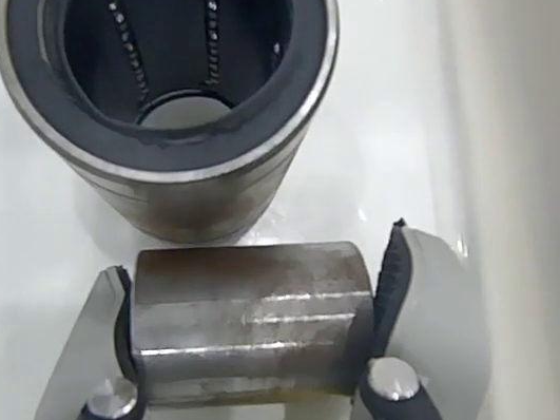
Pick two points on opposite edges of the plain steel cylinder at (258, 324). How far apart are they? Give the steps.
True size ~ 4.9 cm
Endpoints: (131, 330), (372, 320)
Apparent size = sqrt((372 - 131)**2 + (330 - 320)**2) = 241 px
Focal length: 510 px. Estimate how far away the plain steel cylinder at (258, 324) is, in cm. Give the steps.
Depth = focal length * true size / apparent size = 510 * 4.9 / 241 = 10.4 cm
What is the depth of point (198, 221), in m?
0.104
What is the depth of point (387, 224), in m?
0.145
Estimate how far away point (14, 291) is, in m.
0.137
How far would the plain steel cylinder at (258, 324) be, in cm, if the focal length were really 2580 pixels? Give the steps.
Depth = focal length * true size / apparent size = 2580 * 4.9 / 241 = 52.5 cm
